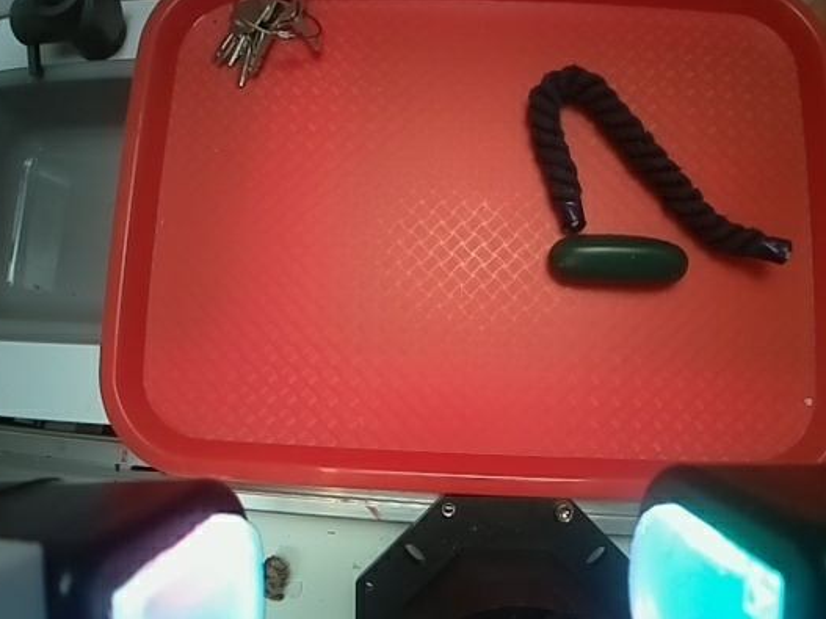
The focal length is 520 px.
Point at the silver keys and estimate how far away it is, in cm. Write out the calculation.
Pixel: (259, 32)
Edges: (215, 56), (306, 11)
Apparent size = √((306 - 215)² + (56 - 11)²) = 102 px
Physical size ≈ 6.2 cm
Distance from the camera = focal length · physical size / apparent size = 520 · 6.2 / 102 = 31.6 cm
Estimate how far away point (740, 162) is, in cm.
29.2
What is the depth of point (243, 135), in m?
0.304
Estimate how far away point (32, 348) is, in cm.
32.1
